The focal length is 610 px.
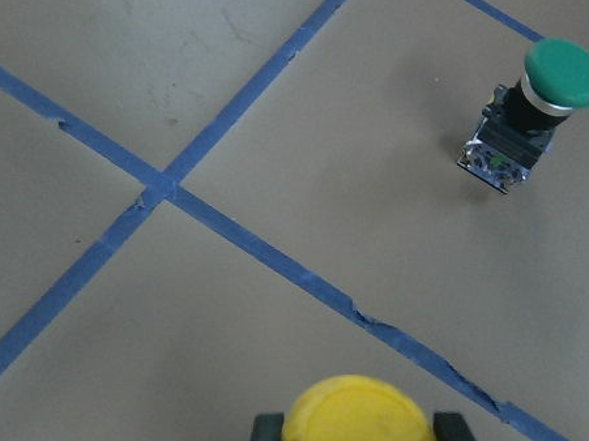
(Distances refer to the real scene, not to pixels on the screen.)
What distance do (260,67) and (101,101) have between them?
0.287 ft

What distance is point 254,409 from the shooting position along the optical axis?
0.25 meters

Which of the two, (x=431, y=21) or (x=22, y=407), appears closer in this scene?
(x=22, y=407)

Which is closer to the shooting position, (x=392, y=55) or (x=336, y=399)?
(x=336, y=399)

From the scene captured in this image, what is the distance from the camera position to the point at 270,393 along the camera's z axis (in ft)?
0.83

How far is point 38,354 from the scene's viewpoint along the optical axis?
0.806 feet

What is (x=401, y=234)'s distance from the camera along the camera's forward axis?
0.30 meters

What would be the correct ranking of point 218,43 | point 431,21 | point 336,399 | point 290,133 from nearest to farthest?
point 336,399 < point 290,133 < point 218,43 < point 431,21

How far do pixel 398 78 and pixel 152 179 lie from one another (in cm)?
15.6

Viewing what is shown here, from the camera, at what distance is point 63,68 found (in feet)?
1.03

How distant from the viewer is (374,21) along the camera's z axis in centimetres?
37.4

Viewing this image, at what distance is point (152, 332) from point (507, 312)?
168mm

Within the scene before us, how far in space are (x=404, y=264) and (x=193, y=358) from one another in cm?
11.0

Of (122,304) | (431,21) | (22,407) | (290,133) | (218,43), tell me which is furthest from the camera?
(431,21)

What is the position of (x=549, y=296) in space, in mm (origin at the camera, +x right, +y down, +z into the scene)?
(129, 39, 302)

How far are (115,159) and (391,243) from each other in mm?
140

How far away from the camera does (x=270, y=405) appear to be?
25.2 cm

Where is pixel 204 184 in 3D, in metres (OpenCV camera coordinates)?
(-0.044, -0.017, 0.297)

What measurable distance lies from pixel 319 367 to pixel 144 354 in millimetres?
74

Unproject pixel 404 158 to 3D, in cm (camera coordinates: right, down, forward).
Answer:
(5.9, -3.4, 32.7)

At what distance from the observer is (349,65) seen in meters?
0.35

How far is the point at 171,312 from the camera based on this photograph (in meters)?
0.26

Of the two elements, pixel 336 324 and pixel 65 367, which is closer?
pixel 65 367
